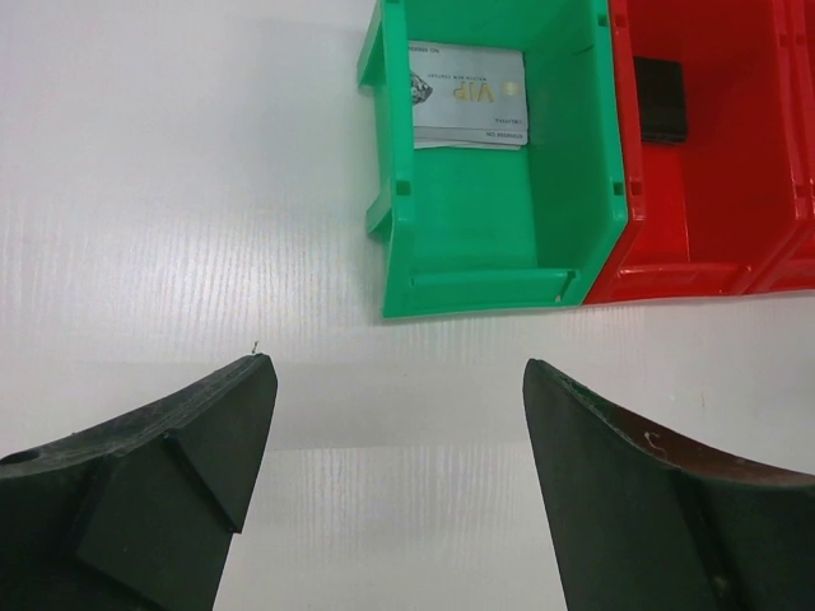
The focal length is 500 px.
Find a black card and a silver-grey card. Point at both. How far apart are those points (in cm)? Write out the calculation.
Black card: at (661, 98), depth ≈ 33.7 cm
Silver-grey card: at (467, 96), depth ≈ 30.9 cm
Gap across the image ≈ 13.7 cm
Depth gap = 33.7 - 30.9 = 2.8 cm
Straight-line distance = √(gap across the image² + depth gap²) = √(13.7² + 2.8²) = 14.0 cm
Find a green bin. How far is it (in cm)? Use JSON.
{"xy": [484, 274], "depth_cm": 26.3}
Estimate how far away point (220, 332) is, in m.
0.273
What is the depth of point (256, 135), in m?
0.282
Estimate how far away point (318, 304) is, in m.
0.285
